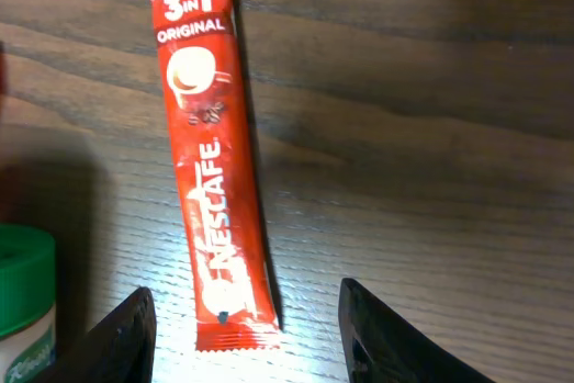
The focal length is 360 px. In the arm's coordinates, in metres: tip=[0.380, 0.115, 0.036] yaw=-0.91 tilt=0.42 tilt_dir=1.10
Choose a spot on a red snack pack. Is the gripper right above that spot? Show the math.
Red snack pack: pixel (199, 53)
Going straight down, the gripper lands at: (256, 274)
Offset right in the image ≈ -0.020 m
Offset up in the image ≈ 0.079 m
Image right, in the arm's axes = (cos(yaw), sin(yaw)) = (cos(-0.91), sin(-0.91)) = (0.614, -0.790)
Image up, in the arm's axes = (-sin(yaw), cos(yaw)) = (0.790, 0.614)
Move = offset right × image right + offset up × image up = -0.020 × (0.614, -0.790) + 0.079 × (0.790, 0.614) = (0.050, 0.064) m
Target = tip + move = (0.380, 0.115) + (0.050, 0.064) = (0.430, 0.179) m
Length of the move = √(0.050² + 0.064²) = 0.081 m
Lined up (within 0.02 m)? 0.081 ≥ 0.02, so no
